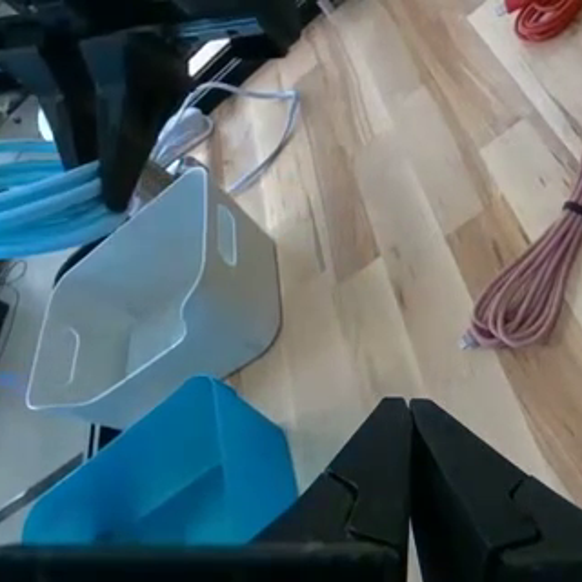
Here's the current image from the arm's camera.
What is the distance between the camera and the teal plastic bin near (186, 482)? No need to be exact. 413 millimetres
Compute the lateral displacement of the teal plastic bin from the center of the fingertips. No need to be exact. Left by 135 millimetres
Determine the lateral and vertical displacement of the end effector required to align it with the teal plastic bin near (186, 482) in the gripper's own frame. Left by 135 millimetres, down by 184 millimetres
